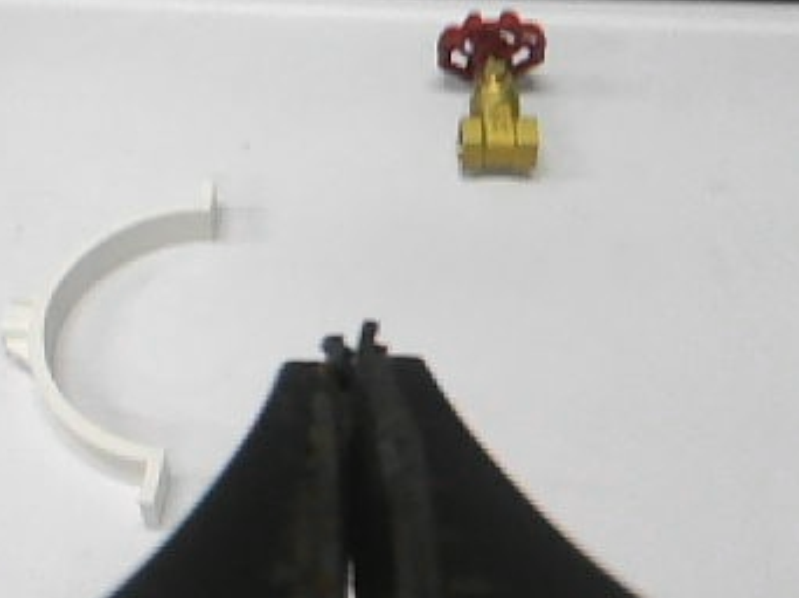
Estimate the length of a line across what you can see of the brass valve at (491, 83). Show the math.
True size ~ 7.2 cm
Edges: (491, 19), (491, 171)
Size in the image = 171 - 19 = 152 px
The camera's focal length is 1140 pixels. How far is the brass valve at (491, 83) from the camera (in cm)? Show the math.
Distance = focal length * true size / size in the image = 1140 * 7.2 / 152 = 54.0 cm
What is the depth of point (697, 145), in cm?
53.8
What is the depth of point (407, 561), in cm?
8.3
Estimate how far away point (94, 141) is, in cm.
53.6
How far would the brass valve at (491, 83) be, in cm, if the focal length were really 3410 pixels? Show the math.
Distance = focal length * true size / size in the image = 3410 * 7.2 / 152 = 161.5 cm
